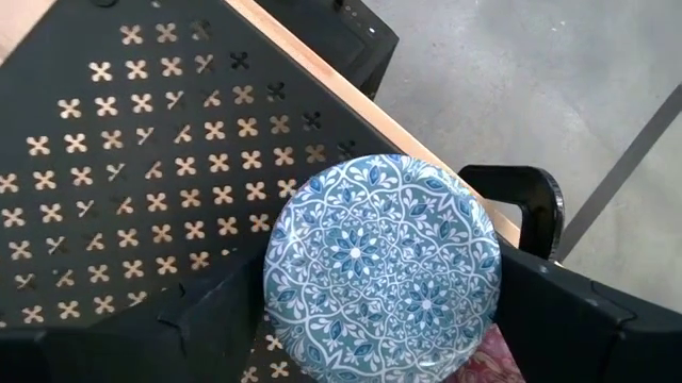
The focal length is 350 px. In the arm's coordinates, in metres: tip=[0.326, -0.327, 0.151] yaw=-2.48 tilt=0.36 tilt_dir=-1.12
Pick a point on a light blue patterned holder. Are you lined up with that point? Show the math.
Light blue patterned holder: at (382, 260)
Spot straight below the gripper: (380, 251)
Error right in the picture ≈ -0.003 m
Error up in the picture ≈ 0.002 m
Picture right, in the arm's axes = (cos(yaw), sin(yaw)) = (cos(-2.48), sin(-2.48)) = (-0.789, -0.614)
Picture up, in the arm's axes = (-sin(yaw), cos(yaw)) = (0.614, -0.789)
Move = error right · picture right + error up · picture up = -0.003 · (-0.789, -0.614) + 0.002 · (0.614, -0.789) = (0.004, 0.000) m
New position = tip + move = (0.326, -0.327) + (0.004, 0.000) = (0.330, -0.327) m
Distance to move = √(0.004² + 0.000²) = 0.004 m
Lined up (within 0.02 m)? 0.004 < 0.02, so yes
